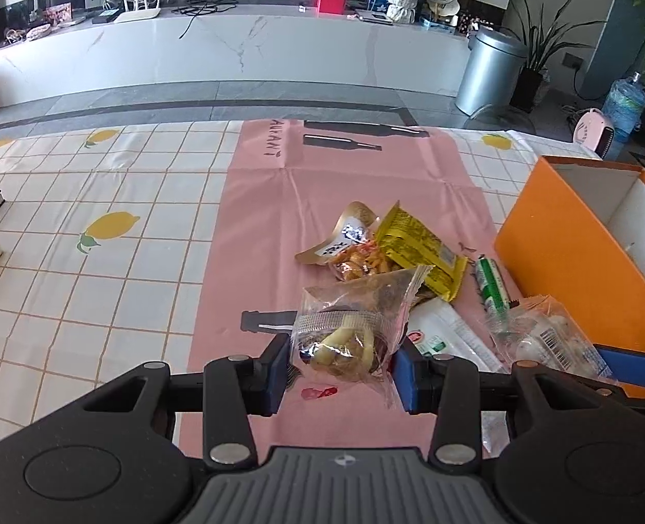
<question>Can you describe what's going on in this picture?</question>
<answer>A black two-fingered gripper is reaching toward a pile of small packaged items, with a clear packet between its fingers. The items lie on a pink mat over a tile-patterned cloth, next to an orange box. Behind them are a pale marble-look counter, a metallic bin and a leafy plant.</answer>
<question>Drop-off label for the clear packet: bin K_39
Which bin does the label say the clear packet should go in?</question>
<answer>Bin K_39</answer>
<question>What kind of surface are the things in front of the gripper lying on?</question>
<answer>They are on a pink mat laid over a white tile-patterned cloth with lemons on it.</answer>
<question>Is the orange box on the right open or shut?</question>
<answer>The orange box is open, with its pale inside showing.</answer>
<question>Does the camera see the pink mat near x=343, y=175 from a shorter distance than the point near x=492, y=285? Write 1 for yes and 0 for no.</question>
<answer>0</answer>
